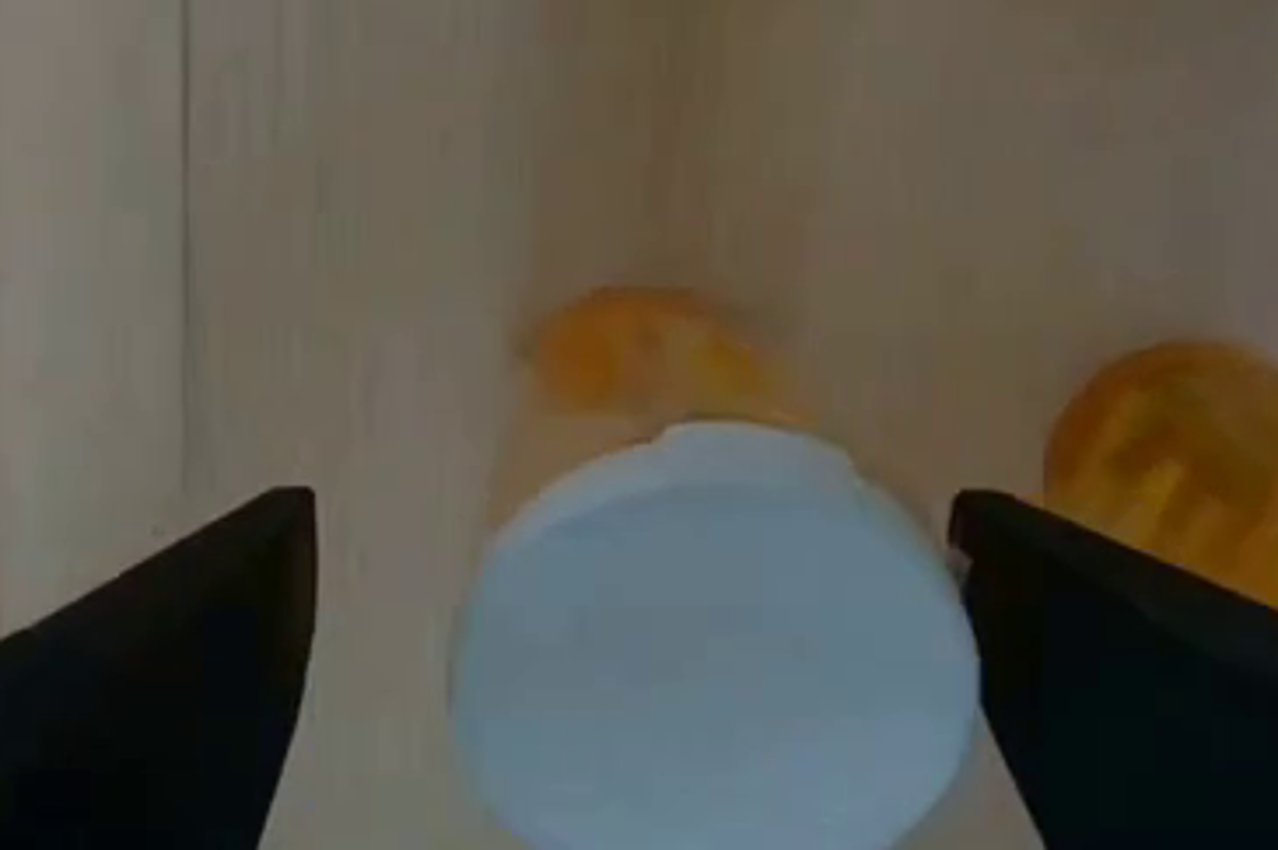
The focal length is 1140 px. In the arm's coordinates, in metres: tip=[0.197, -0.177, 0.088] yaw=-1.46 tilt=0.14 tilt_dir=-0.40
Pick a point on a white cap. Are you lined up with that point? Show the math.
White cap: pixel (716, 659)
Going straight down, the gripper lands at: (651, 547)
Gap right in the picture ≈ 0.002 m
Gap up in the picture ≈ 0.000 m
Picture right, in the arm's axes = (cos(yaw), sin(yaw)) = (cos(-1.46), sin(-1.46)) = (0.111, -0.994)
Picture up, in the arm's axes = (-sin(yaw), cos(yaw)) = (0.994, 0.111)
Move = gap right * picture right + gap up * picture up = 0.002 * (0.111, -0.994) + 0.000 * (0.994, 0.111) = (0.000, -0.002) m
New position = tip + move = (0.197, -0.177) + (0.000, -0.002) = (0.197, -0.179) m
Distance to move = sqrt(0.000^2 + (-0.002)^2) = 0.002 m
Lined up (within 0.02 m)? 0.002 < 0.02, so yes
